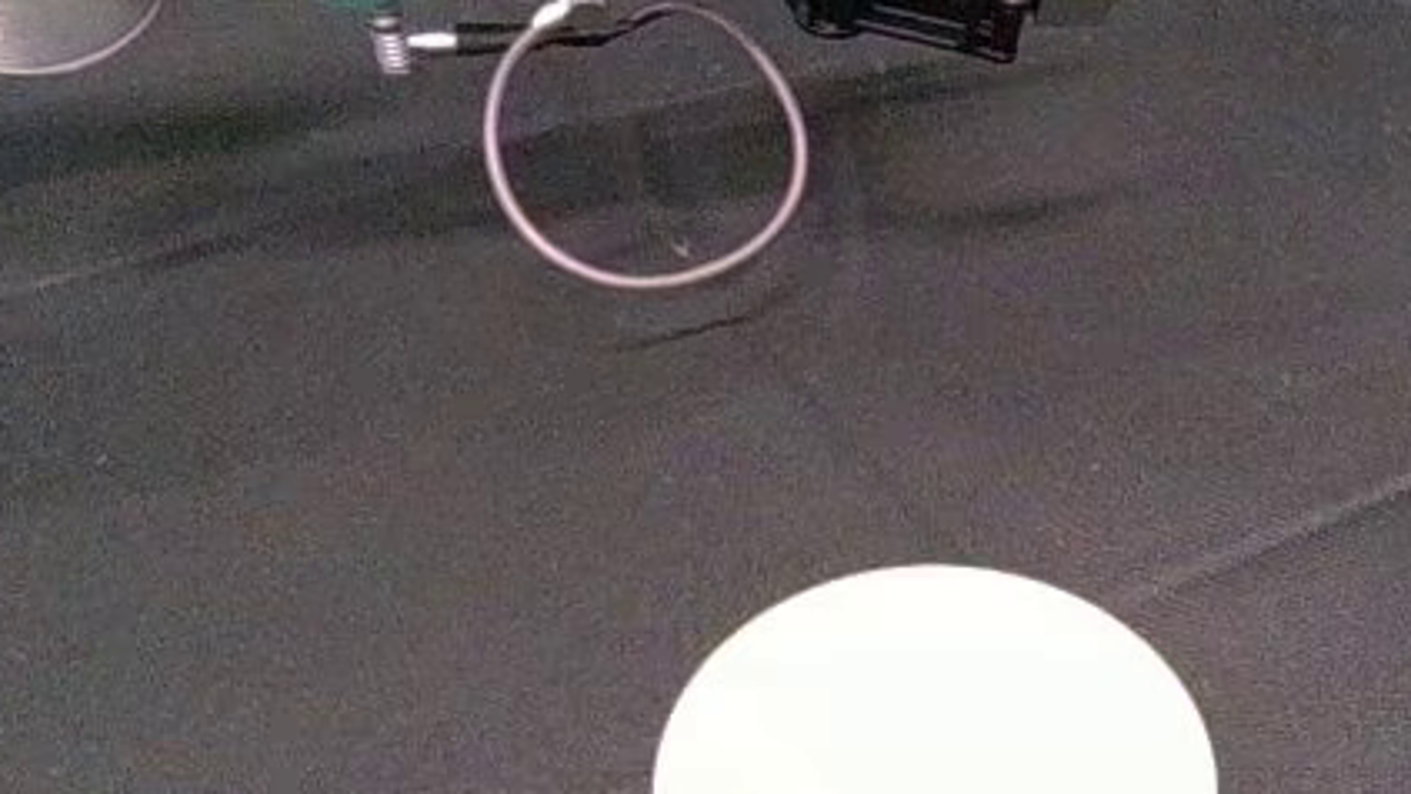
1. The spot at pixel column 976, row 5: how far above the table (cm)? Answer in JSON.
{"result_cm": 8.3}
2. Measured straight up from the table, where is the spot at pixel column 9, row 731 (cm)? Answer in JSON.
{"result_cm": 0.0}
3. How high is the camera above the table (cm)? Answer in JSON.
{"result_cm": 20.4}
